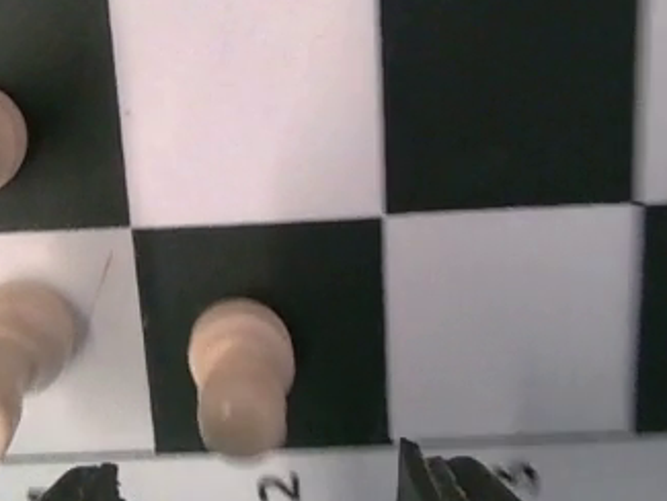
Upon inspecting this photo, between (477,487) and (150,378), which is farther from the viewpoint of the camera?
(150,378)

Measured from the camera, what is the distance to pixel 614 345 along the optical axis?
13.8 centimetres

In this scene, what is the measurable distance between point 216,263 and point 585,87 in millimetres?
59

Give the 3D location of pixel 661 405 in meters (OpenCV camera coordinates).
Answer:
(0.050, 0.024, 0.142)

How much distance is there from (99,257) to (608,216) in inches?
2.96

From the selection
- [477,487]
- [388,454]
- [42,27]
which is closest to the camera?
[477,487]

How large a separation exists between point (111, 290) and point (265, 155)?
3.1 cm

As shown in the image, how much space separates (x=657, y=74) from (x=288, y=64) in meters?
0.052

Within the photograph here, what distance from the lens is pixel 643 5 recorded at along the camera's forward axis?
123 mm

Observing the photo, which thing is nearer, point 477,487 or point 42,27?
point 477,487

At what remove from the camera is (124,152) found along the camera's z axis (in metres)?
0.125

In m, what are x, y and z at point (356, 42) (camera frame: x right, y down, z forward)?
(0.003, -0.029, 0.122)

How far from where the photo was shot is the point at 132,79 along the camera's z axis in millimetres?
122

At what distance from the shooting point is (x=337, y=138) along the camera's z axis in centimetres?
12.6

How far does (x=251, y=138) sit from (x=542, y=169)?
1.66 inches

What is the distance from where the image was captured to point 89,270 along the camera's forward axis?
0.426 ft

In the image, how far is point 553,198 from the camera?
0.429ft

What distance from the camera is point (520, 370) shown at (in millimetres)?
139

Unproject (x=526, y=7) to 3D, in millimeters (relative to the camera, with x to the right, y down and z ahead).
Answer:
(26, -34, 122)

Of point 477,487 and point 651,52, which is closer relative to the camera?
point 477,487

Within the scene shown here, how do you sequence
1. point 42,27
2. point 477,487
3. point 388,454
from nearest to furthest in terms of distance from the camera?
point 477,487 → point 42,27 → point 388,454

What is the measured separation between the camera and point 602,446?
0.143m

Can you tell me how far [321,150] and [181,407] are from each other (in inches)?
1.80
